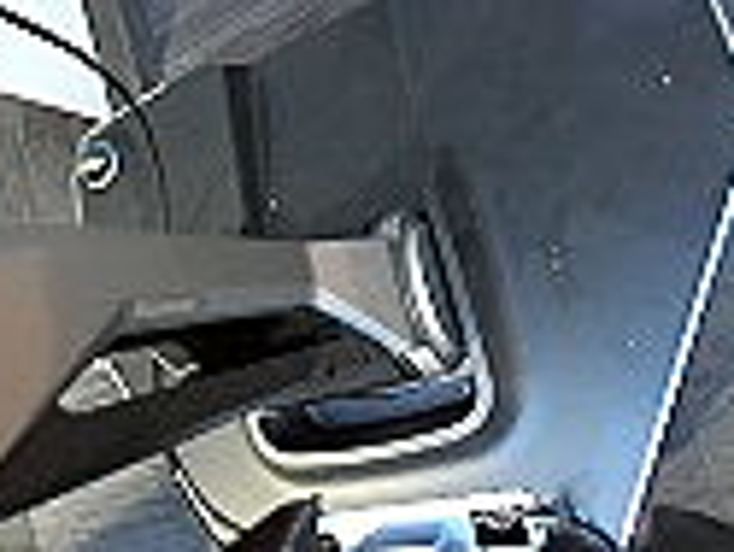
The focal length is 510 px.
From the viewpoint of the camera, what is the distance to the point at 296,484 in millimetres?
455

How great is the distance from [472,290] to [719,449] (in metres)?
0.457

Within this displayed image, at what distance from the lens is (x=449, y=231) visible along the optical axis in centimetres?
41.4

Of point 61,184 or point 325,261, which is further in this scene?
point 61,184

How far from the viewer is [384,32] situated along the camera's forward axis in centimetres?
52.1

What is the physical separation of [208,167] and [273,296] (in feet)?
1.145

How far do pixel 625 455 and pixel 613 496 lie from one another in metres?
0.031

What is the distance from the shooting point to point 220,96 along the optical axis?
552mm

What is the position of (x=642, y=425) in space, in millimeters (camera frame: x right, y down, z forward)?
(196, 107, 352)

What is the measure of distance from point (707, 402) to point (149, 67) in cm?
101.5

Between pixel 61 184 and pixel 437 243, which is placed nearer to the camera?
pixel 437 243

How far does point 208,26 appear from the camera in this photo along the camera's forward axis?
2.897 feet

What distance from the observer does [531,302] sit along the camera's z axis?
1.279 ft

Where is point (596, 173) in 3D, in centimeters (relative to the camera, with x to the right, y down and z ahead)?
(17.5, -7.9, 38.2)

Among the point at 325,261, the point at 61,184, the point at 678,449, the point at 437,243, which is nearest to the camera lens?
the point at 325,261

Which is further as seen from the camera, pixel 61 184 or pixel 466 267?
pixel 61 184

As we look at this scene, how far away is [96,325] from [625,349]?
33.7 centimetres

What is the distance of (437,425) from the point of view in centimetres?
40.7

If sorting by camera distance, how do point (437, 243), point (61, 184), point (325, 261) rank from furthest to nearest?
point (61, 184)
point (437, 243)
point (325, 261)

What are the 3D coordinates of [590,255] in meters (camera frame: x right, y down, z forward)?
(0.168, -0.016, 0.376)

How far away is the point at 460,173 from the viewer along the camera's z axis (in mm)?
427

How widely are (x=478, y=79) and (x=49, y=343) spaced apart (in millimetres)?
386

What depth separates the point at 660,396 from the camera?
349mm
